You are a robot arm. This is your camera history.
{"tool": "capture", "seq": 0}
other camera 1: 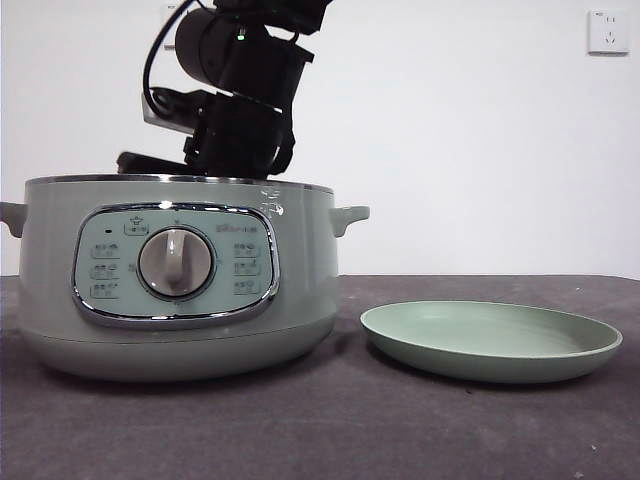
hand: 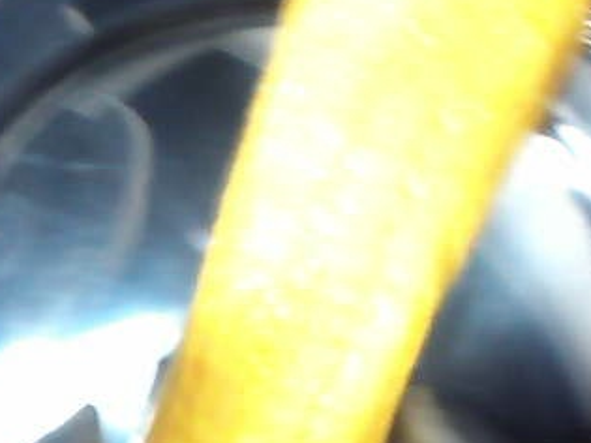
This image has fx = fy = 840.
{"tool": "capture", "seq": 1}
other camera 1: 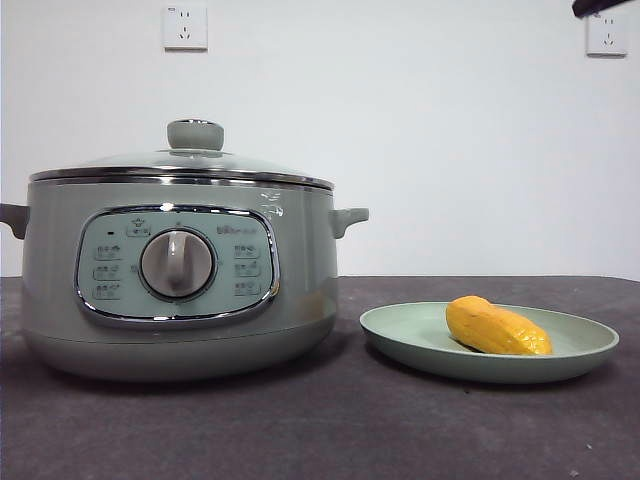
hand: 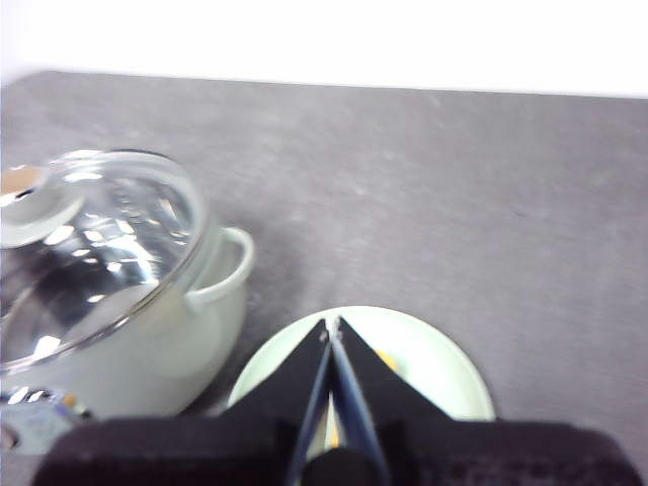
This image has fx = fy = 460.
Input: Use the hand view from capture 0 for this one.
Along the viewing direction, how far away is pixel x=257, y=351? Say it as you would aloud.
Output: Eleven centimetres.
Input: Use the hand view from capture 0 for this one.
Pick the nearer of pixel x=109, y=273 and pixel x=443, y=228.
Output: Pixel x=443, y=228.
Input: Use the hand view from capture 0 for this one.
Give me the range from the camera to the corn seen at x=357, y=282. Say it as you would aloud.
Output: Eleven centimetres.
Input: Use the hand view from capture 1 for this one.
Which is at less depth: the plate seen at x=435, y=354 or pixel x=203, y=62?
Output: The plate seen at x=435, y=354.
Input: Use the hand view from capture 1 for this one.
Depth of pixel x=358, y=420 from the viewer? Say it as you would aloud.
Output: Nine centimetres.
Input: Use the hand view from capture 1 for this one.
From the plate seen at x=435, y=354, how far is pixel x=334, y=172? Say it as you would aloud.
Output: Thirty-one centimetres.
